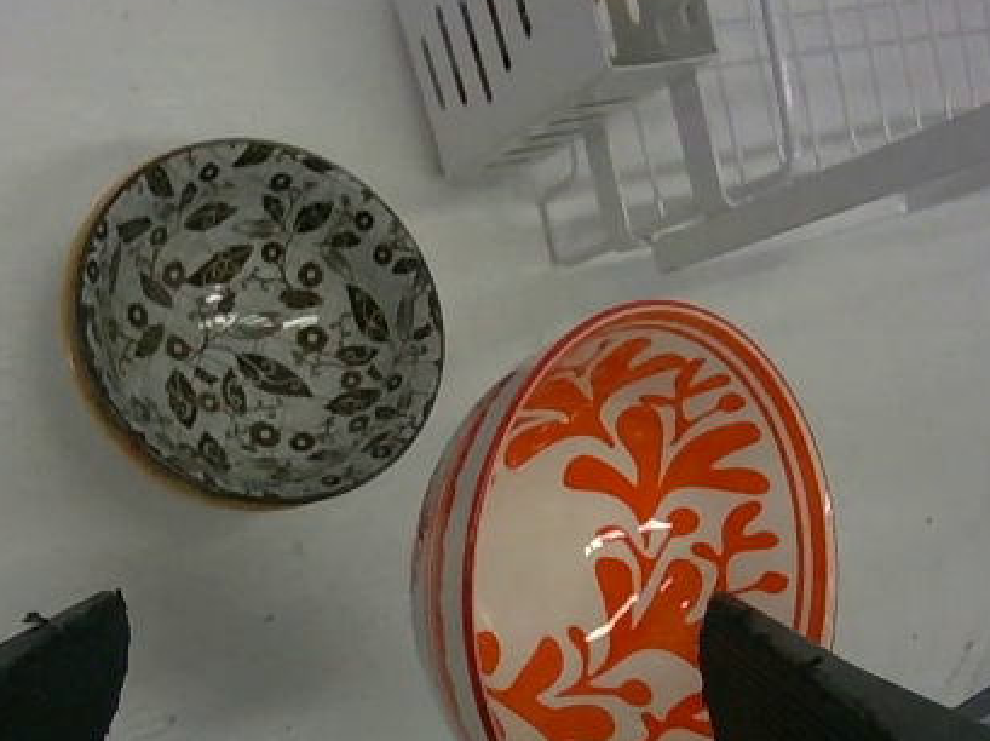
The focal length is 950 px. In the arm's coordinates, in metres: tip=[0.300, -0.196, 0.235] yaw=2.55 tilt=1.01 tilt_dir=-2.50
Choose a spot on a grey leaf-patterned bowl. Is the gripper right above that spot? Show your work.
Grey leaf-patterned bowl: pixel (257, 323)
Going straight down, the gripper lands at: (144, 612)
Gap right in the picture ≈ 0.033 m
Gap up in the picture ≈ 0.104 m
Picture right, in the arm's axes = (cos(yaw), sin(yaw)) = (cos(2.55), sin(2.55)) = (-0.830, 0.558)
Picture up, in the arm's axes = (-sin(yaw), cos(yaw)) = (-0.558, -0.830)
Move = gap right × picture right + gap up × picture up = 0.033 × (-0.830, 0.558) + 0.104 × (-0.558, -0.830) = (-0.085, -0.068) m
Target = tip + move = (0.300, -0.196) + (-0.085, -0.068) = (0.215, -0.264) m
Length of the move = √((-0.085)² + (-0.068)²) = 0.109 m
Lined up (within 0.02 m)? 0.109 ≥ 0.02, so no
